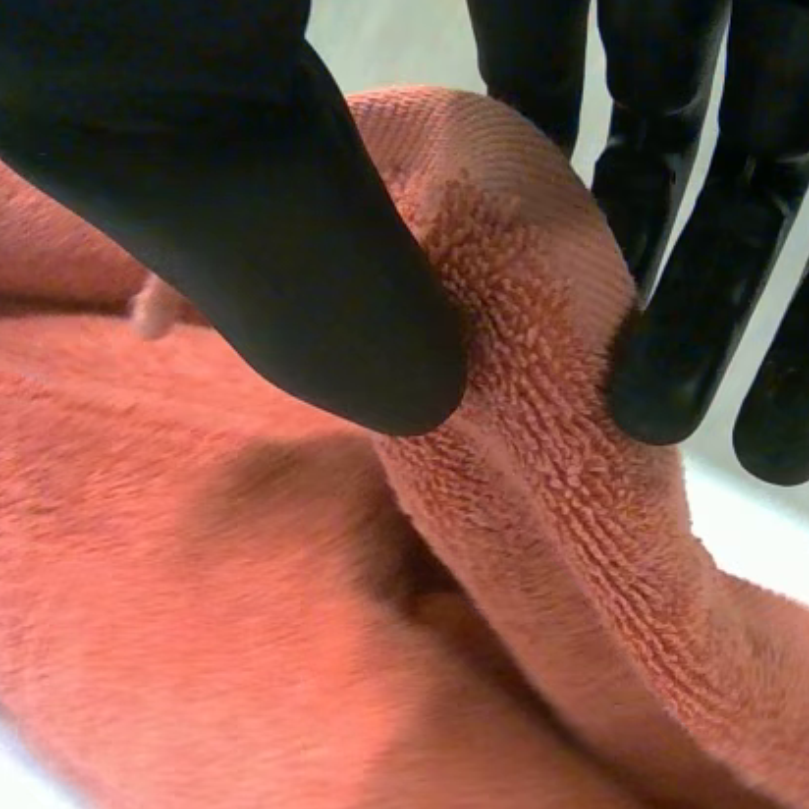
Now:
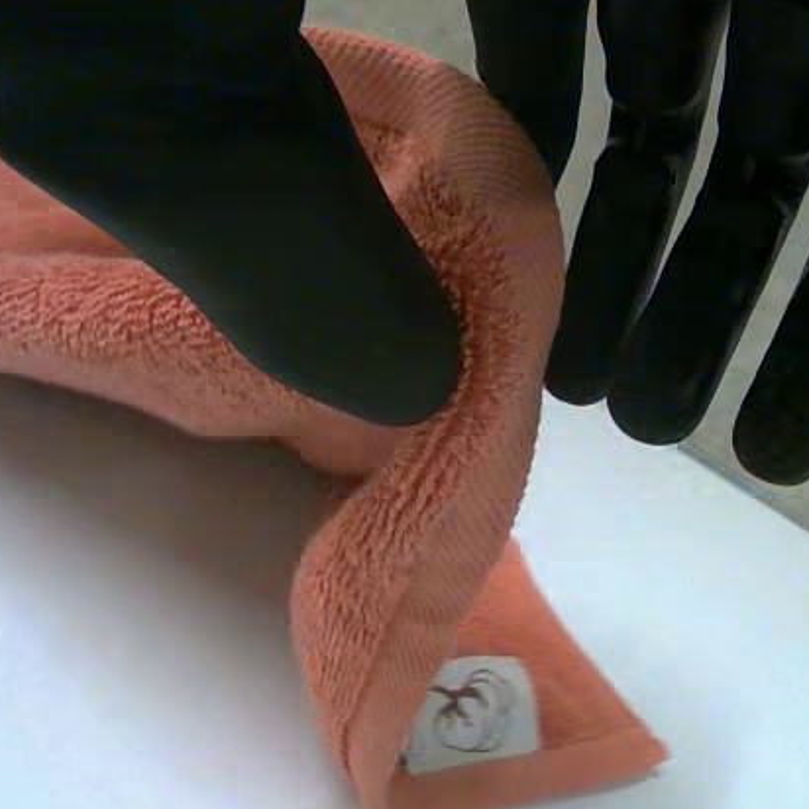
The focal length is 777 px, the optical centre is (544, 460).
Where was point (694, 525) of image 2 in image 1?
out of view
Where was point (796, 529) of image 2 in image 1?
out of view
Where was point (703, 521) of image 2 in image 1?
out of view
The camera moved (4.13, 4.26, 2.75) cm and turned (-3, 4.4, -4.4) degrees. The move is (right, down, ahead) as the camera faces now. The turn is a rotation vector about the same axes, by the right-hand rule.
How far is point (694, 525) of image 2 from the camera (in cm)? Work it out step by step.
In image 1: out of view, so can't triangulate
Depth by eye ≈ 50.7 cm
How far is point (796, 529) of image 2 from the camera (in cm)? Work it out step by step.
In image 1: out of view, so can't triangulate
Depth by eye ≈ 58.9 cm
